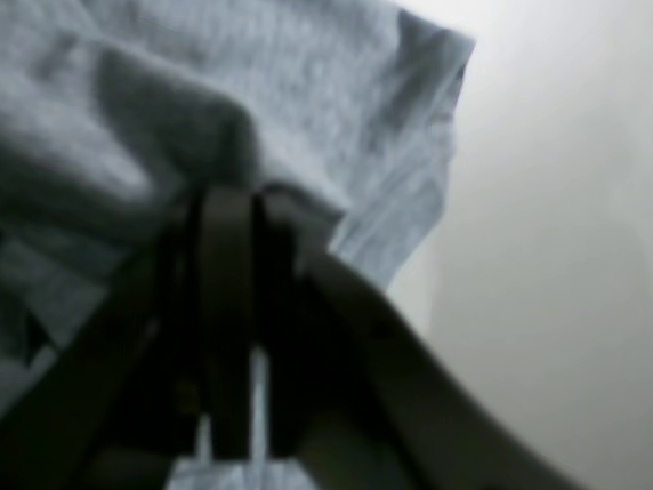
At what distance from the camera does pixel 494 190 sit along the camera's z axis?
0.969 feet

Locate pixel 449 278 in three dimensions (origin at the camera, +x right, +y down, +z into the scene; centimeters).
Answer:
(5.2, 1.5, 28.3)

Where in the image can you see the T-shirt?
(156, 131)

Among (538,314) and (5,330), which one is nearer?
(5,330)

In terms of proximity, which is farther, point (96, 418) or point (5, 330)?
point (5, 330)

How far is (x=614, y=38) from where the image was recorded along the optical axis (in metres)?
0.338

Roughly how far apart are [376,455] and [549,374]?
0.280m

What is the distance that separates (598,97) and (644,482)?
22.3 cm

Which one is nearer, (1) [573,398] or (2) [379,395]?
(2) [379,395]

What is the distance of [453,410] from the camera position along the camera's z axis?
71mm

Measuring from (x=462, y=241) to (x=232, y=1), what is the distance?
0.502 feet

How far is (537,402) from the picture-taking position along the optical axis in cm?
32.4

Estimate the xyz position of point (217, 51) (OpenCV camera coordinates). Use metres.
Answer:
(-0.031, -0.053, 0.175)

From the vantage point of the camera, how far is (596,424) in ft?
1.160

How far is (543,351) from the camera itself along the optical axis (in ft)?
1.064

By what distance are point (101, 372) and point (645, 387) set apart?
374 mm

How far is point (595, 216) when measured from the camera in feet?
1.112

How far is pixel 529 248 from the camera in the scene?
0.312 m
